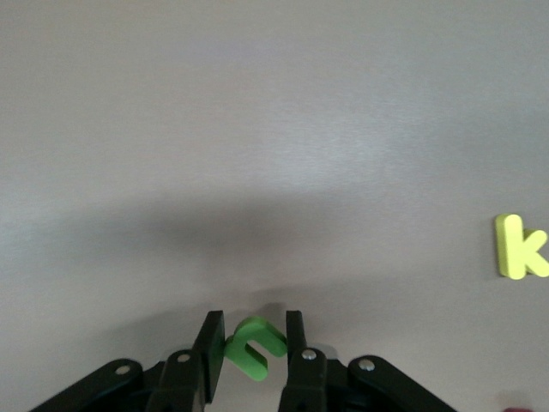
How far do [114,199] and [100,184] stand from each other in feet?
0.035

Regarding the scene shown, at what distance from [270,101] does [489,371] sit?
18.4 centimetres

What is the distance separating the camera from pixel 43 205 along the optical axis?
0.571 feet

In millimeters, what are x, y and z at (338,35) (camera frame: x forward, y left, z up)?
(169, -32, 88)

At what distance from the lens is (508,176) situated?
0.562ft

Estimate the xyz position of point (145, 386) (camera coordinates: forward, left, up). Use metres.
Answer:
(0.108, 0.043, -0.059)

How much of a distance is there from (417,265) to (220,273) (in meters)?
0.104

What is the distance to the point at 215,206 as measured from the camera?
173mm

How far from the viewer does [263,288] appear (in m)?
0.175

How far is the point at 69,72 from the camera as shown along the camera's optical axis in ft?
0.560

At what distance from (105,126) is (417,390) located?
7.03 inches

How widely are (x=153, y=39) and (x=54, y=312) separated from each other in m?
0.154

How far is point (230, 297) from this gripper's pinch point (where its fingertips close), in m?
0.022

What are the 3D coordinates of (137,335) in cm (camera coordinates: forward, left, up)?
(17.7, 7.4, -6.9)

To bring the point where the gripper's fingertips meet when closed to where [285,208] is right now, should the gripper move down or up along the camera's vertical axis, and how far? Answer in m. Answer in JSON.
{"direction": "up", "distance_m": 0.059}

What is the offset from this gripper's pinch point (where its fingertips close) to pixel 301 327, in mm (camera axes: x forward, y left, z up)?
(-22, -22, 8)

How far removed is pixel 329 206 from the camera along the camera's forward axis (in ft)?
0.567

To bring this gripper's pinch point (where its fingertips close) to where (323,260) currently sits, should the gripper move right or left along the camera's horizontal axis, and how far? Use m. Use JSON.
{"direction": "right", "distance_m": 0.036}

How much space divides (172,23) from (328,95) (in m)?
0.088

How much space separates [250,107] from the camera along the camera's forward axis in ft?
0.560

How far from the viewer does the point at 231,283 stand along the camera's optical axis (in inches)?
6.89

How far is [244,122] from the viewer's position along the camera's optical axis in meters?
0.171
